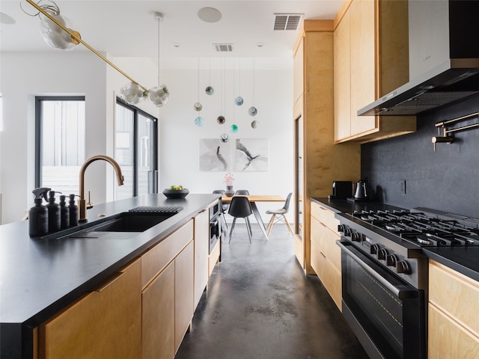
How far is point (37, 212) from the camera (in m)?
1.164
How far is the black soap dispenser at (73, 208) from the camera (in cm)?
135.4
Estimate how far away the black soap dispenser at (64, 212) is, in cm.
128.4
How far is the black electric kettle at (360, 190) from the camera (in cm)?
259.4
